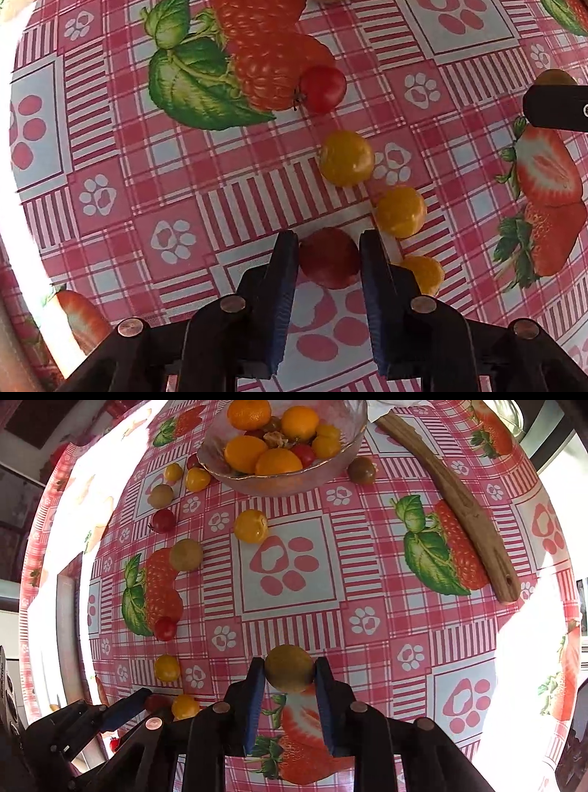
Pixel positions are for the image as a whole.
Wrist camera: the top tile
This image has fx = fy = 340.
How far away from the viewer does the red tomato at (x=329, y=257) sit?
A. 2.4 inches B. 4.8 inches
B

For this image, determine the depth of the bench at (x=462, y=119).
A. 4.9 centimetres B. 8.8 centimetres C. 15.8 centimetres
C

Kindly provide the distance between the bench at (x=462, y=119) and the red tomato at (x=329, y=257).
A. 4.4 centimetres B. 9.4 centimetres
B

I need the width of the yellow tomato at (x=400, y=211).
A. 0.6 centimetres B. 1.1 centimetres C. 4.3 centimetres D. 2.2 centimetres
D

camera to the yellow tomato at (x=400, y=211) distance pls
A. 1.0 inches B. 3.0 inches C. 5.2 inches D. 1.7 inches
C

